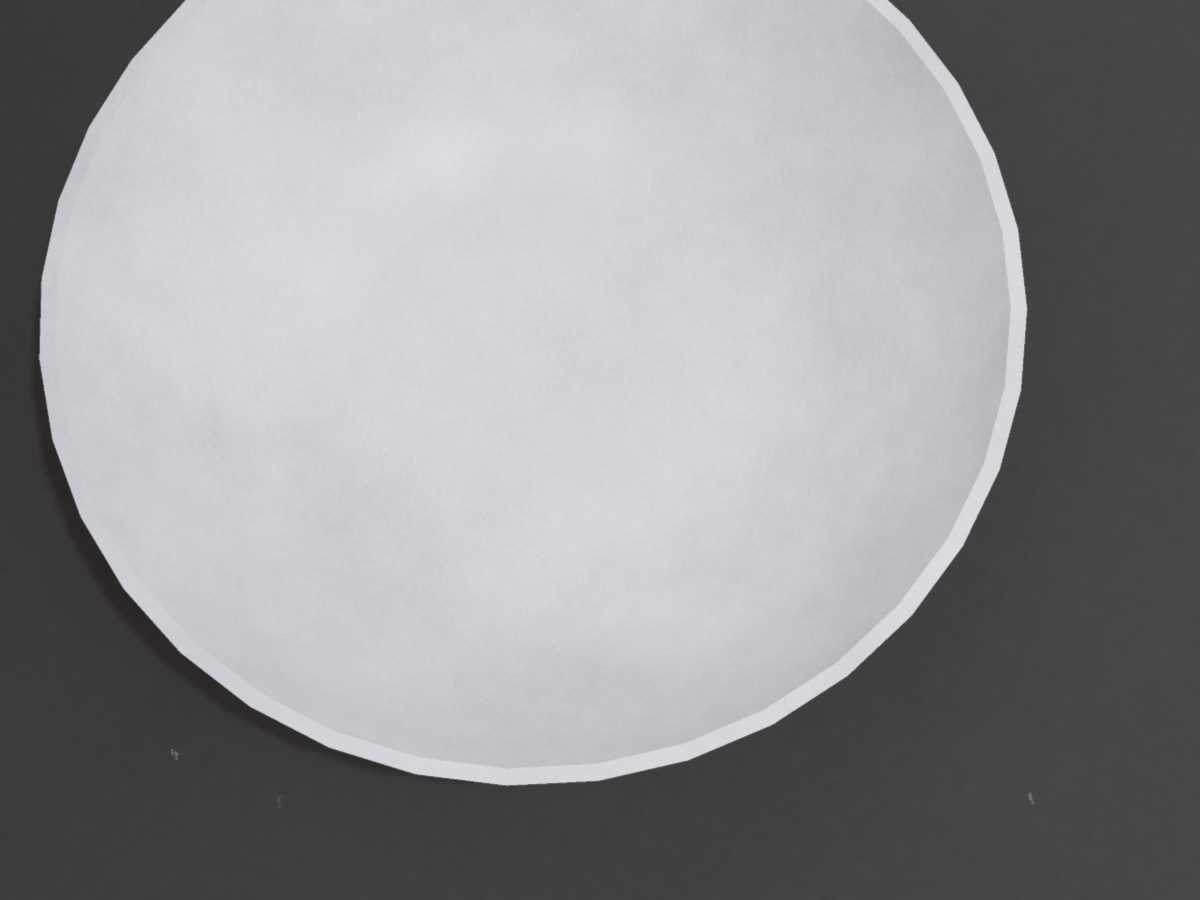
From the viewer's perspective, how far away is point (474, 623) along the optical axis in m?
0.450

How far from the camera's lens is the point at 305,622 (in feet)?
1.436

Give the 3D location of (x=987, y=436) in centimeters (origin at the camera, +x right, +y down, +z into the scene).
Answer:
(7.2, -0.2, 42.3)

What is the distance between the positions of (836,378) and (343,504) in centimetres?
10.3

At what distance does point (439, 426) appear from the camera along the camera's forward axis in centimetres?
46.7

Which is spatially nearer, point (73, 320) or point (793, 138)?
point (73, 320)

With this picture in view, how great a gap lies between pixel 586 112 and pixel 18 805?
183mm

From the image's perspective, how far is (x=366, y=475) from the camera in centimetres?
46.4

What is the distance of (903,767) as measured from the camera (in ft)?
1.472

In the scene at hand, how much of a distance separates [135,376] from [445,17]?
10.0 cm

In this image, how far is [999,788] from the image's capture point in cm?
44.7

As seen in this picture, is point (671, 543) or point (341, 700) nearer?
point (341, 700)

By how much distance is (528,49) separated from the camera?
1.575 ft

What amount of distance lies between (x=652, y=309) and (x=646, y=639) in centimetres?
7.3

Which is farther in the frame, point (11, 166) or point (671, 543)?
point (11, 166)

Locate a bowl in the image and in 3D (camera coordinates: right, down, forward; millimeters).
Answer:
[532, 362], at (-14, -18, 471)

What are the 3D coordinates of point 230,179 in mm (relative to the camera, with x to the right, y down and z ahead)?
(-76, -55, 467)

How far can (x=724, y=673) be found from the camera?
42.8 centimetres
